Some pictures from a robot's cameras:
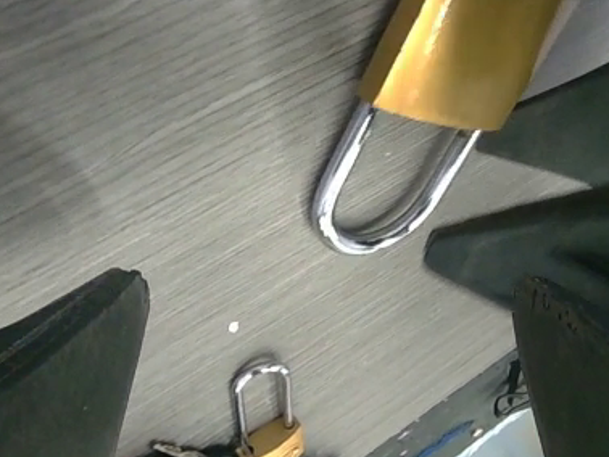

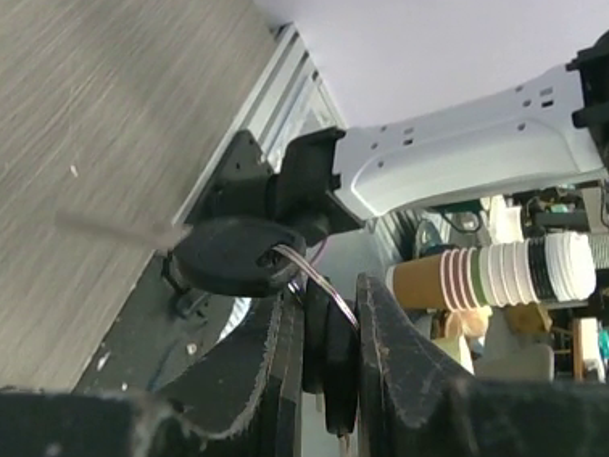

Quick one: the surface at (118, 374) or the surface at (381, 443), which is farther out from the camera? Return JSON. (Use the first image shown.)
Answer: {"result": "surface at (381, 443)"}
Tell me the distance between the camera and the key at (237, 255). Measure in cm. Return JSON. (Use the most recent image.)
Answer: {"result_cm": 14.0}
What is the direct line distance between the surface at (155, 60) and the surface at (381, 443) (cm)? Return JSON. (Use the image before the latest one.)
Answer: {"result_cm": 30.4}
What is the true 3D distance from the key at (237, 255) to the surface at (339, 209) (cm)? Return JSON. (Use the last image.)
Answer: {"result_cm": 37.0}
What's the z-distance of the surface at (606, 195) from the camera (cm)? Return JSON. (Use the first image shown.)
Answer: {"result_cm": 14.4}
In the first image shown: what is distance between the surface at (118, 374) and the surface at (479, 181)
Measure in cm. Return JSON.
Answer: {"result_cm": 17.4}
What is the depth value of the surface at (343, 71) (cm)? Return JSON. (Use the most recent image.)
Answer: {"result_cm": 83.6}
